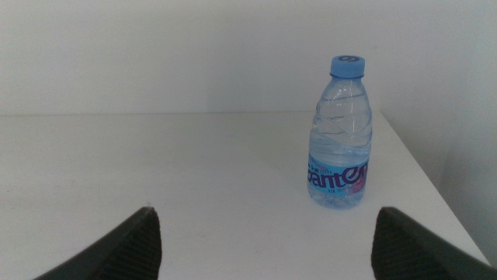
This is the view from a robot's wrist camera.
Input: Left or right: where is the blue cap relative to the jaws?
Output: right
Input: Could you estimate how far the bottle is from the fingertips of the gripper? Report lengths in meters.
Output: 0.264
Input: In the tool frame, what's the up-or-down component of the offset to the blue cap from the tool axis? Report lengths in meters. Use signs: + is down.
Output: -0.025
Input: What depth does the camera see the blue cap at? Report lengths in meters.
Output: 0.337
